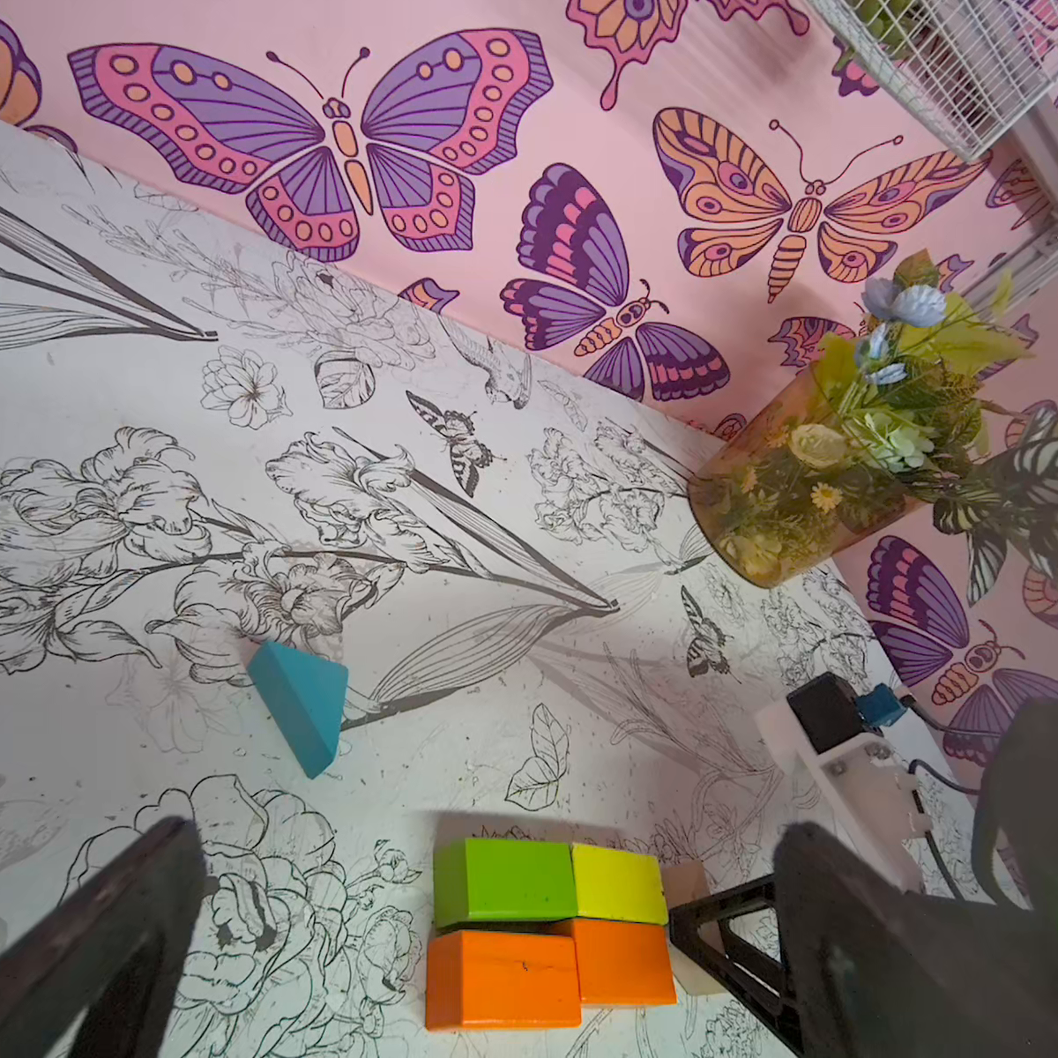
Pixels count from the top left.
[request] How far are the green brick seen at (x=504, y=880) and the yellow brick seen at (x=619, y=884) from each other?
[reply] approximately 70 mm
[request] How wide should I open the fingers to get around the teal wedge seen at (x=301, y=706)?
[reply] approximately 39 mm
